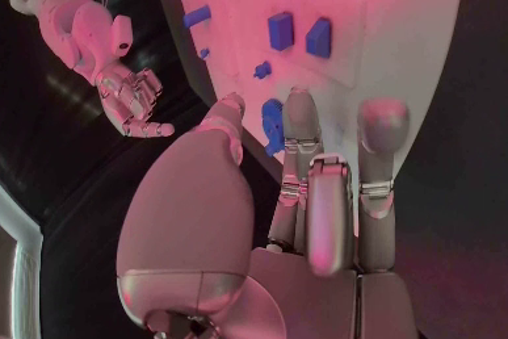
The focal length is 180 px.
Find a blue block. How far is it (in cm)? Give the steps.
Pixel: (318, 41)
Edges: (318, 20), (318, 55)
Apparent size = 55 − 20 = 35 px
Real size ≈ 2.1 cm
Distance from the camera = focal length × real size / apparent size = 180 × 2.1 / 35 = 10.8 cm
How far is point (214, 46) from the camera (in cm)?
26.7
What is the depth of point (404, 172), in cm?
11.7
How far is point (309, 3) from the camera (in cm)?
11.0
